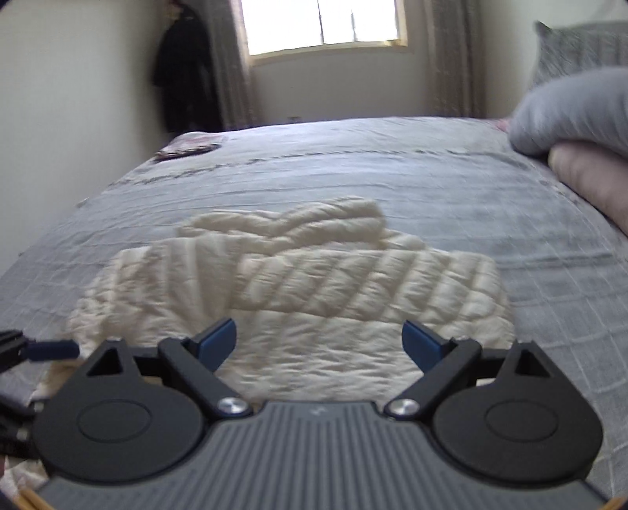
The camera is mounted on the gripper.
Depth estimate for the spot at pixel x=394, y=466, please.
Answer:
0.039 m
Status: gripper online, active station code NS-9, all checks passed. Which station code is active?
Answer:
NS-9
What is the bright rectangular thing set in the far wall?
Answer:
It is a window with daylight coming through it.
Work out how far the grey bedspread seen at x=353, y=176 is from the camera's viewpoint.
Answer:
0.644 m
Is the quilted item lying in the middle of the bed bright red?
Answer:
No, the quilted item is cream, not bright red.
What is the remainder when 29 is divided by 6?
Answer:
5
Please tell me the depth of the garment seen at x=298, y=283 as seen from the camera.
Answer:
0.274 m
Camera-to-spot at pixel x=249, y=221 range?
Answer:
0.383 m
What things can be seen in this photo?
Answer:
There is a bed with a quilted cream item on it, some pillows, a window with curtains, dark clothing hanging up, and a gripper in front.
